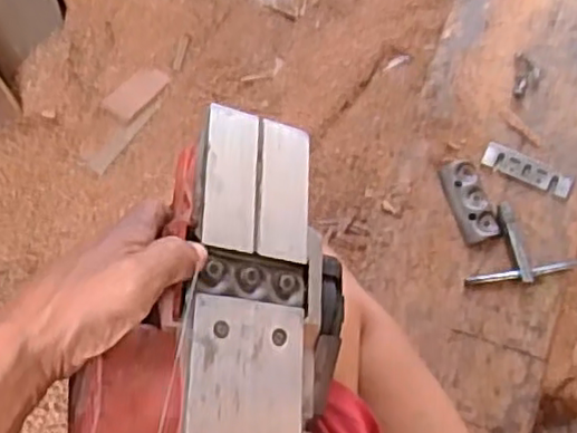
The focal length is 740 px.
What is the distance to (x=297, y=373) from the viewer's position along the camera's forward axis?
448mm

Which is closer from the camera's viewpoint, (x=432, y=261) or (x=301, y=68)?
(x=432, y=261)

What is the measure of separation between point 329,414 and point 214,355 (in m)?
0.123

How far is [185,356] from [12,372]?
0.094 meters

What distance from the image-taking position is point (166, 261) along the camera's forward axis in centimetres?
38.5

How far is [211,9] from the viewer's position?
103.2 centimetres

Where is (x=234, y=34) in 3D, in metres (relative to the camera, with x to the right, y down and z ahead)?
(-0.075, -0.256, 1.032)

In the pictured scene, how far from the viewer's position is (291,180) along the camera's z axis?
18.74 inches

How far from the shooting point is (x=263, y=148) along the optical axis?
1.549 feet

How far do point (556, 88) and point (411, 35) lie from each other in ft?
1.232

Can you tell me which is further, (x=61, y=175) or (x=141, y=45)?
(x=141, y=45)

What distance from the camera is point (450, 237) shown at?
2.225 feet

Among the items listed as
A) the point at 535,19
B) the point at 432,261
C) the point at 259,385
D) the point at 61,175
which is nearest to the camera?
the point at 259,385

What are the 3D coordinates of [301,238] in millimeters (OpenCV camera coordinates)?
(8, 14, 469)

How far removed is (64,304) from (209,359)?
9.0 cm

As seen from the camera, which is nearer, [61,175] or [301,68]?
[61,175]

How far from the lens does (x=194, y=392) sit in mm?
405

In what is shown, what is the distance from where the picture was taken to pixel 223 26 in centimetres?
103.2

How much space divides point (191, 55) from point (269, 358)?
0.651 meters

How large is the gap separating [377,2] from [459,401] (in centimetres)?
70.5

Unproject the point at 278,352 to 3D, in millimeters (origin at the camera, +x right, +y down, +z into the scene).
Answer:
(-6, 81, 441)

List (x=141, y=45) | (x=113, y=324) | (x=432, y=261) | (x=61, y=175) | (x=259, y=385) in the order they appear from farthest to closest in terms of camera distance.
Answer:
(x=141, y=45)
(x=61, y=175)
(x=432, y=261)
(x=259, y=385)
(x=113, y=324)

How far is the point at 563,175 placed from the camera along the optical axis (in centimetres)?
68.7
